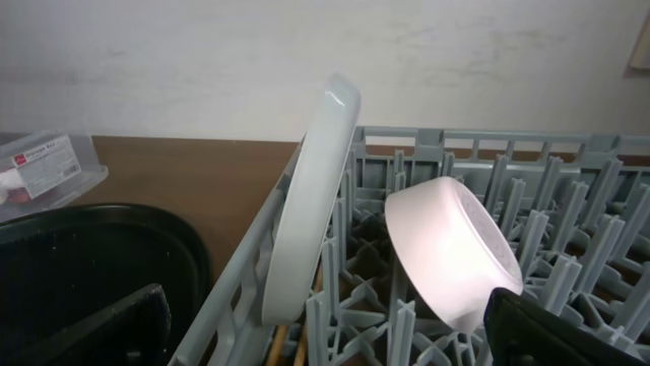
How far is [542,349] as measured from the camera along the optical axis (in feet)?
0.232

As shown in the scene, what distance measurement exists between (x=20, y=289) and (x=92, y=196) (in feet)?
0.620

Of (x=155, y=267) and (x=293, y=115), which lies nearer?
(x=155, y=267)

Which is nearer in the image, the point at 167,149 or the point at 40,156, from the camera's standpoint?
the point at 40,156

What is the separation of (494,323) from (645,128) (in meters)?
0.667

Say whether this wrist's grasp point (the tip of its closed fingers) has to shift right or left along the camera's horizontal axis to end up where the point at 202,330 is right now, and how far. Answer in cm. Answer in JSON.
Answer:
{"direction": "left", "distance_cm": 6.2}

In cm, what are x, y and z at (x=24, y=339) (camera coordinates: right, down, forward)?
(-25.8, 13.6, 28.4)

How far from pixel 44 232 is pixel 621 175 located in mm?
700

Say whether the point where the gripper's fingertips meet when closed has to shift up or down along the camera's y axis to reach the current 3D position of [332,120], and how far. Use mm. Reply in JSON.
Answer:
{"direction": "up", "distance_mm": 67}

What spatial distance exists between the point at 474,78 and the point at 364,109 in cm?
18.9

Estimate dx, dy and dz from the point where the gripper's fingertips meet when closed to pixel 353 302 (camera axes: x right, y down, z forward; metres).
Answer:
(0.028, 0.070, 0.193)

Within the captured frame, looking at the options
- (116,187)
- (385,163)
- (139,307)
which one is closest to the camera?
(139,307)

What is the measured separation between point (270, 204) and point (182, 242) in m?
0.162

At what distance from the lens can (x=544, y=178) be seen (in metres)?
0.365

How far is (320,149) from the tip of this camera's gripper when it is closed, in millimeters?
94

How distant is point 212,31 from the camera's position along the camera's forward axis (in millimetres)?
579

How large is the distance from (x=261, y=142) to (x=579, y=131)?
56.7 centimetres

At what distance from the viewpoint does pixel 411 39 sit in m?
0.529

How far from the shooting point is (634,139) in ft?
1.207

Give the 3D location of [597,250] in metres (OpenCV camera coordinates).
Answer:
(0.224, 0.056, 0.266)

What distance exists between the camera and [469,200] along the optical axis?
245 millimetres

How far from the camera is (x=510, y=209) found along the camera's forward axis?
32.5 centimetres

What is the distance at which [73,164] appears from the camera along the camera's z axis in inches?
19.26

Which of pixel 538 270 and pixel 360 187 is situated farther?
pixel 360 187

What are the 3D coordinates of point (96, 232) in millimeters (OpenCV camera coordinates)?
(-284, 63, 412)

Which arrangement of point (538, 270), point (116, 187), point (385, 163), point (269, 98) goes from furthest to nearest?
point (269, 98) > point (116, 187) > point (385, 163) > point (538, 270)

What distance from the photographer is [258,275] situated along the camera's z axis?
9.72 inches
